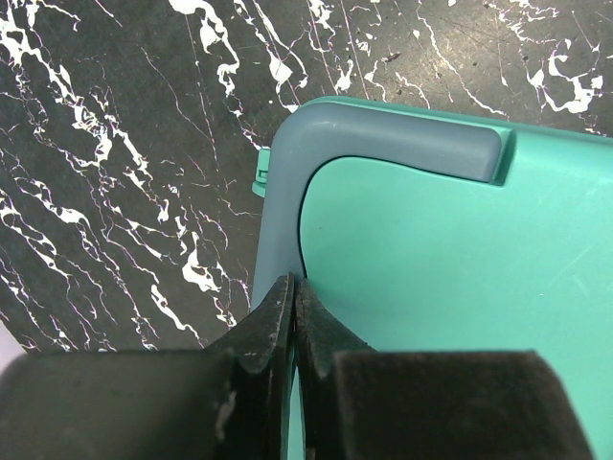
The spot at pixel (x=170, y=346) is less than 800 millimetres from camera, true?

yes

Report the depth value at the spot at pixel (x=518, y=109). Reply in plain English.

The spot at pixel (x=518, y=109) sits 247 millimetres from the camera.

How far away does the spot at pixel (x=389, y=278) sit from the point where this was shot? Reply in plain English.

The estimated depth of the spot at pixel (x=389, y=278) from the camera is 137 millimetres.

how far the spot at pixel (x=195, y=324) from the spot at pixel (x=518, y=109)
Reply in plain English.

The distance separating the spot at pixel (x=195, y=324) and the spot at pixel (x=518, y=109) is roughly 319 millimetres.

